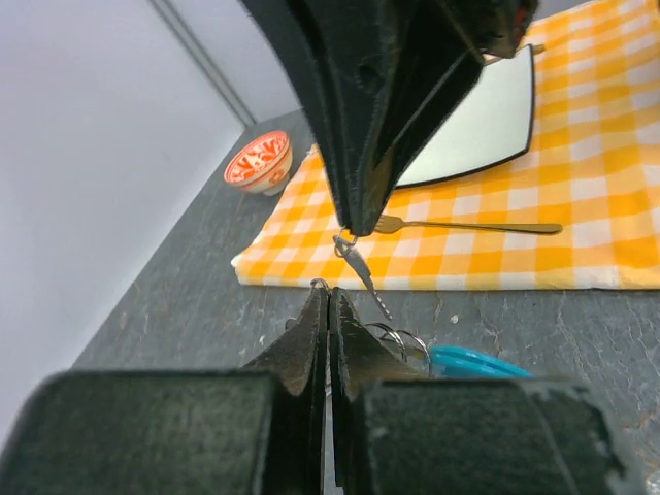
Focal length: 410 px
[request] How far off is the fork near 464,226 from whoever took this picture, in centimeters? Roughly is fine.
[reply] 38 cm.
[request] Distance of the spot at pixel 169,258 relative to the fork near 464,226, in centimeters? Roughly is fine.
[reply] 48 cm
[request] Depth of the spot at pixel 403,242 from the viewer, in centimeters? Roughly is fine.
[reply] Roughly 41 cm.
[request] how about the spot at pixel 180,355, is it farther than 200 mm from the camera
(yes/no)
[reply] Yes
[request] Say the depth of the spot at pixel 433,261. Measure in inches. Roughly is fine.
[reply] 15 in or so.
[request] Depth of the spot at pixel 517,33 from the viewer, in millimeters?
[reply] 125 mm, roughly.
